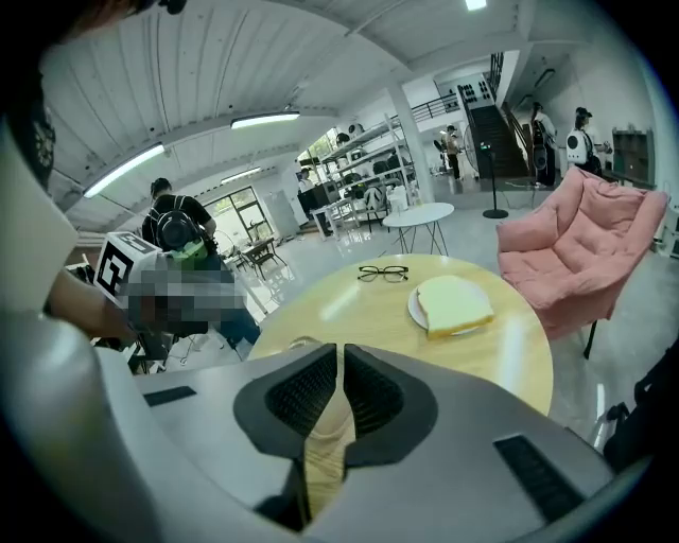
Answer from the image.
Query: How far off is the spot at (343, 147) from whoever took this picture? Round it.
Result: 3.0 m
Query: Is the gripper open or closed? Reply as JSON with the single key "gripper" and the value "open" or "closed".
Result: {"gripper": "closed"}
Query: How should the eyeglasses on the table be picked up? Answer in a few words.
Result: Gently by the frame, avoiding the lenses.
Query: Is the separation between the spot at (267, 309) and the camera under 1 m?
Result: No
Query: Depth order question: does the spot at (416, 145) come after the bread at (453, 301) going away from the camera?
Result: Yes
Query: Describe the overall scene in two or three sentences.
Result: A gripper is held over a round, light wooden table in a large, bright indoor space with a white ceiling and strip lights. On the table are a pair of glasses and a white plate with sliced bread, and a pink cushioned armchair stands to the right. Several people, shelves, other tables and a staircase are visible in the background.
